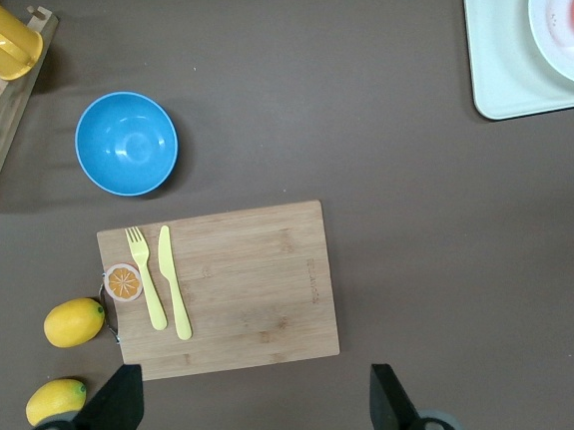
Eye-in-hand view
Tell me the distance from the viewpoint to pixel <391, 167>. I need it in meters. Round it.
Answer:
~0.57m
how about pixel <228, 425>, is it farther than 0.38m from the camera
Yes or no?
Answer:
yes
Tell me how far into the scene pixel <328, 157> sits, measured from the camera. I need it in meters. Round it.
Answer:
~0.56m
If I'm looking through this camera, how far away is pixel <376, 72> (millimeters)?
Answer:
~553mm
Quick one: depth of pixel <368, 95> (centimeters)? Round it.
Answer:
~56cm
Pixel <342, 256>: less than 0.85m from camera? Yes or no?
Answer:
yes
